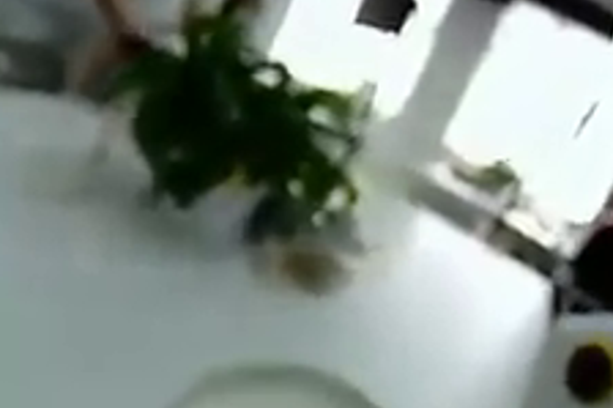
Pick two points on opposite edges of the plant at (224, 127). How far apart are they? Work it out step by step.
Physical size ≈ 39.6 cm
Endpoints: (126, 64), (349, 209)
Apparent size = sqrt((349 - 126)^2 + (209 - 64)^2) = 266 px
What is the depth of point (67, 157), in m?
0.94
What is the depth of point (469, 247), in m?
1.73
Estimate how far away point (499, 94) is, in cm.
476.3
